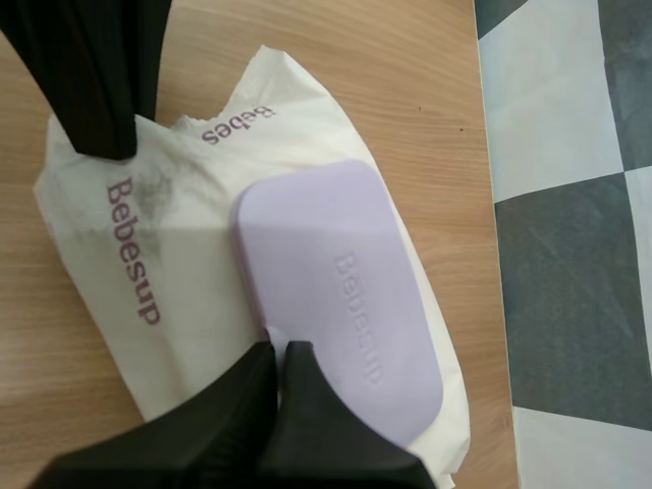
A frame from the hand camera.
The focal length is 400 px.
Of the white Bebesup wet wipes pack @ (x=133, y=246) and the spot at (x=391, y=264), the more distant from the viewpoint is the spot at (x=391, y=264).
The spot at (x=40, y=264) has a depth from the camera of 16 cm.
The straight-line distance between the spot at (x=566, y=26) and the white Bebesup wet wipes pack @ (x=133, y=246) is 32 cm.
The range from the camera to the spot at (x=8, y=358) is 15 cm.
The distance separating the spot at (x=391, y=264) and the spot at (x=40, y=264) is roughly 14 cm.
